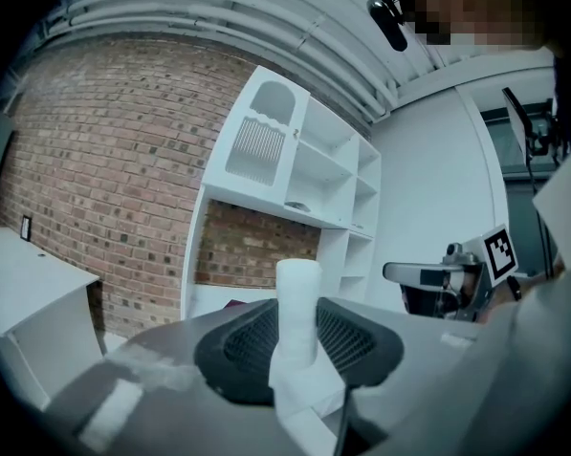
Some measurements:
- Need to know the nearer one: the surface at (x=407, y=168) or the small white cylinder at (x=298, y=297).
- The small white cylinder at (x=298, y=297) is nearer.
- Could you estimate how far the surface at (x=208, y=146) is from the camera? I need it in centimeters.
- Looks like 66.3 cm.
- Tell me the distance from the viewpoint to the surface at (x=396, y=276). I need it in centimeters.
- Looks like 15.5 cm.
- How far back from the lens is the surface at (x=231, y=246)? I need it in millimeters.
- Maybe 748 mm.
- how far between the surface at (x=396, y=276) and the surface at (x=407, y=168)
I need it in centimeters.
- It's about 129.5 cm.
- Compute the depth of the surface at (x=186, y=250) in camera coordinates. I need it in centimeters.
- The depth is 40.3 cm.
